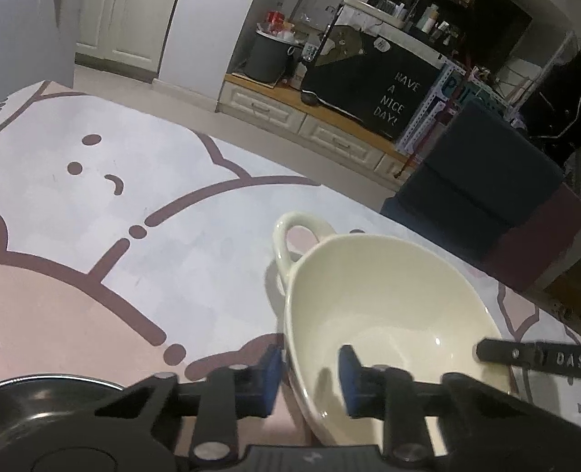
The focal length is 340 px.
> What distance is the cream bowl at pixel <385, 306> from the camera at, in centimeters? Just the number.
22.9
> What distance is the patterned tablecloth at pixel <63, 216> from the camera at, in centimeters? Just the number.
21.4
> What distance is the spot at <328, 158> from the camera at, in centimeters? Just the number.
194.6
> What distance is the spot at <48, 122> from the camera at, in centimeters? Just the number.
27.3
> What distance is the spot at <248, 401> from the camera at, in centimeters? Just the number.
8.9
